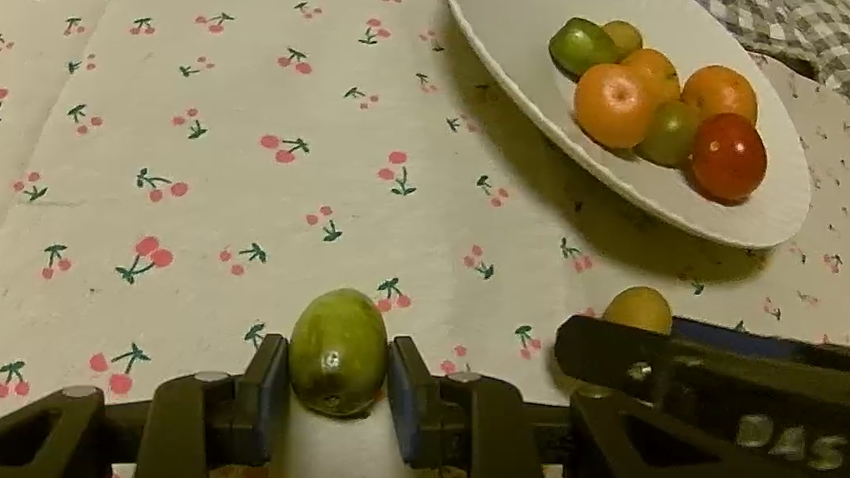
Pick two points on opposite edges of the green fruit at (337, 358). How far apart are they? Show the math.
Actual size ≈ 3.5 cm
Edge pixels: (336, 418), (340, 288)
Size in the image = sqrt((340 - 336)^2 + (418 - 288)^2) = 130 px
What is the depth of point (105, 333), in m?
0.162
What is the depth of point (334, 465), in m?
0.155
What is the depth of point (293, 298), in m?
0.183
